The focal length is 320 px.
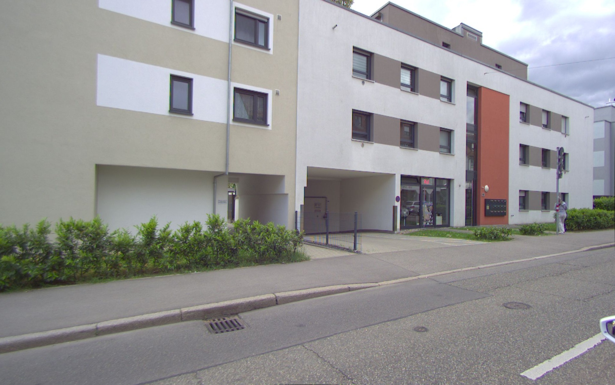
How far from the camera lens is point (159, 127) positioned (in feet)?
33.8

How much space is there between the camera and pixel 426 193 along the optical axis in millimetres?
20043

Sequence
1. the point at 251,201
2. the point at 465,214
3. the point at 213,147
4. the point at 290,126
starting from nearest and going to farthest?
1. the point at 213,147
2. the point at 290,126
3. the point at 251,201
4. the point at 465,214

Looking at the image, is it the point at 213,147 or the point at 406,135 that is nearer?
the point at 213,147

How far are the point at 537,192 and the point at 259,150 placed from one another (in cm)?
2161

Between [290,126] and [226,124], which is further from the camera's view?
[290,126]

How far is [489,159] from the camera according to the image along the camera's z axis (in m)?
20.0

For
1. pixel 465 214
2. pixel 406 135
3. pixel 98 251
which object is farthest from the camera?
pixel 465 214

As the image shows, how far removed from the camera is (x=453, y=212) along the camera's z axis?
59.2ft

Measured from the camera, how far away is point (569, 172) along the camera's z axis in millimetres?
25699

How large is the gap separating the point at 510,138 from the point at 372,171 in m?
12.2

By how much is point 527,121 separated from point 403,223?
13.7 meters

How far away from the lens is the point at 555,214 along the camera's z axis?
573 inches

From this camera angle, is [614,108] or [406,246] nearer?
[406,246]

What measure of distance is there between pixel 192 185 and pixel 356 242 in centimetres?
655

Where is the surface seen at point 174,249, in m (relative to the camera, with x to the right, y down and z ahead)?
(-2.67, 1.03, 6.23)

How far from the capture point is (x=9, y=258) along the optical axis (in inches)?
192

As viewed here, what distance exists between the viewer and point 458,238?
1165 cm

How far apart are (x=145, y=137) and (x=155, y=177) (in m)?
1.78

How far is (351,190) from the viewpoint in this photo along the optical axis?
18876 millimetres

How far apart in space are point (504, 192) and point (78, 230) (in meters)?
22.8

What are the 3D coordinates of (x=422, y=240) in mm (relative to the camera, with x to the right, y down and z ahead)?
(3891, 1533, 10950)

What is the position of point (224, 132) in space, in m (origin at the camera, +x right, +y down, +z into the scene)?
(-3.09, -2.18, 11.40)
